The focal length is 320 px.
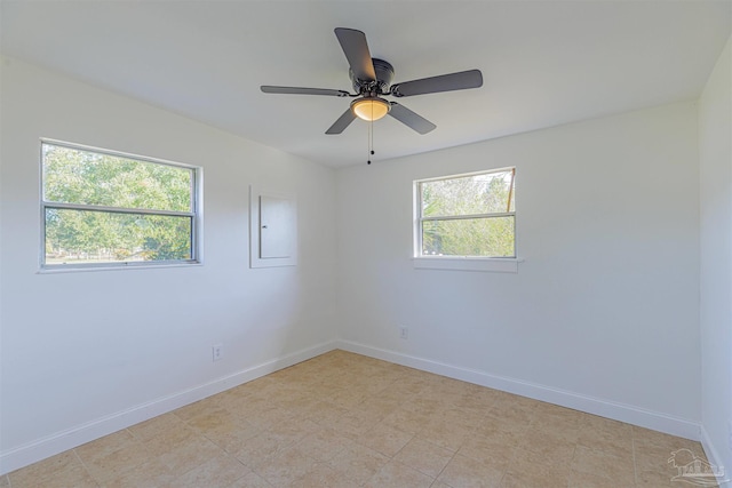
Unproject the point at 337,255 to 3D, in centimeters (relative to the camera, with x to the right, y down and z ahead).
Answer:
(-36, 15, 413)

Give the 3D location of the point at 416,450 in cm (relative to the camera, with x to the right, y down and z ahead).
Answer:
(32, 131, 204)

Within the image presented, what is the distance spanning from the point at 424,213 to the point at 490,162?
834 millimetres

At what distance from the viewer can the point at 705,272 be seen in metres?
2.05

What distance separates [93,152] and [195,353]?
5.53ft

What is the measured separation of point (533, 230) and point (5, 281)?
143 inches

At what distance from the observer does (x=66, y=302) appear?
2053 millimetres

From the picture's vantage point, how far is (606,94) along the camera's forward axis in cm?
213

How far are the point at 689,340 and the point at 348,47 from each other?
9.29 feet

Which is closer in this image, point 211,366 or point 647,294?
point 647,294

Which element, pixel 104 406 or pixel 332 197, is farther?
pixel 332 197

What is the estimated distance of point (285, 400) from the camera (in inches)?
106

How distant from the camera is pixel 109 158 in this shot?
2.31 metres

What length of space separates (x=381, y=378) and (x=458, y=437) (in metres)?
1.08

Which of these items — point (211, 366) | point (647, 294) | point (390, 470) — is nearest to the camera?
point (390, 470)

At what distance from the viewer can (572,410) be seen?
253 centimetres

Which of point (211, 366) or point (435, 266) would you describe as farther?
point (435, 266)

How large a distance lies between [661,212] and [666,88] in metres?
0.81

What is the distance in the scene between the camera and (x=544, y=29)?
5.07 ft

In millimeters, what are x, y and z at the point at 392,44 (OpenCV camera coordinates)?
(138, -1024, 1646)

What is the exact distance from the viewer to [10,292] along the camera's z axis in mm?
1846

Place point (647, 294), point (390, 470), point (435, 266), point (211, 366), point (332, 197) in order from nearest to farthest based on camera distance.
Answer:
point (390, 470) < point (647, 294) < point (211, 366) < point (435, 266) < point (332, 197)

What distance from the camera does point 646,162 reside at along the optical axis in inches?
91.3
